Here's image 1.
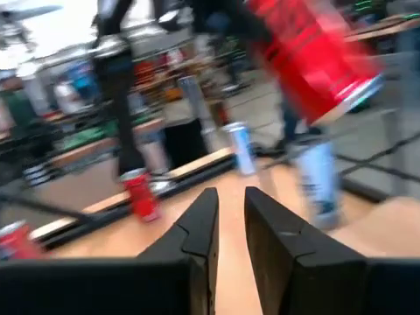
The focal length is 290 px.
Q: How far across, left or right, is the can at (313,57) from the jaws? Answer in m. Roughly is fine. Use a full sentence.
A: To line the gripper up with the can at (313,57), it needs to move 0.07m right.
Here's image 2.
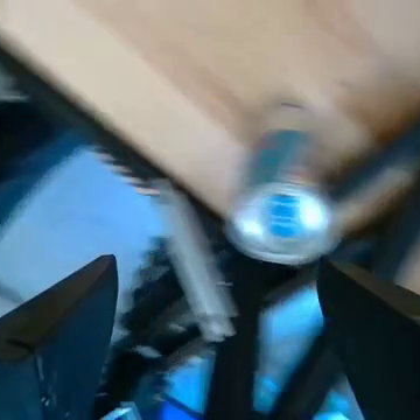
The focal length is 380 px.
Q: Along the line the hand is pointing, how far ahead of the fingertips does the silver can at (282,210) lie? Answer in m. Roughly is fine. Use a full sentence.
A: In the pointing direction, the distance still to close between the jaws and the silver can at (282,210) is 0.09m.
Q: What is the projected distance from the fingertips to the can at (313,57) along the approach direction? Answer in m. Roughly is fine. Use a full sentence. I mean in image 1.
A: The can at (313,57) lies ahead of the gripper tips, along the gripper axis, by 0.14m.
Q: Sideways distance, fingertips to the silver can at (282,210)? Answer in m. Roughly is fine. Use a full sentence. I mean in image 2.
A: To be in line with the silver can at (282,210), the fingertips should slide 0.04m right.
